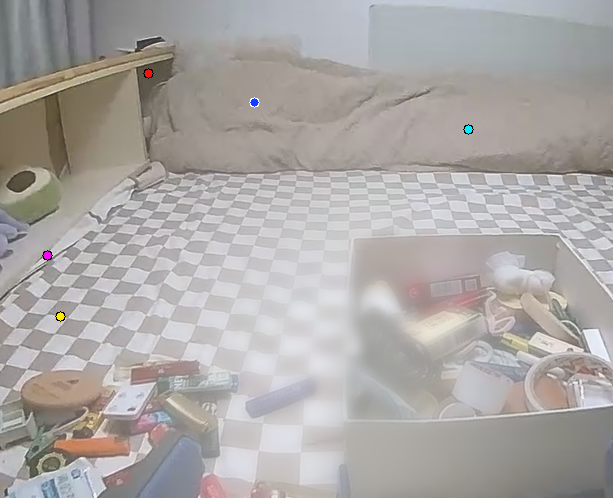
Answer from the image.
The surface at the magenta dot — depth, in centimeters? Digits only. 77.0
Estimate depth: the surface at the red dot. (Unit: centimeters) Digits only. 122.7
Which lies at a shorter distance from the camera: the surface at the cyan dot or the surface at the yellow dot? surface at the yellow dot
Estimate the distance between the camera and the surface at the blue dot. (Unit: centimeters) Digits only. 114.2
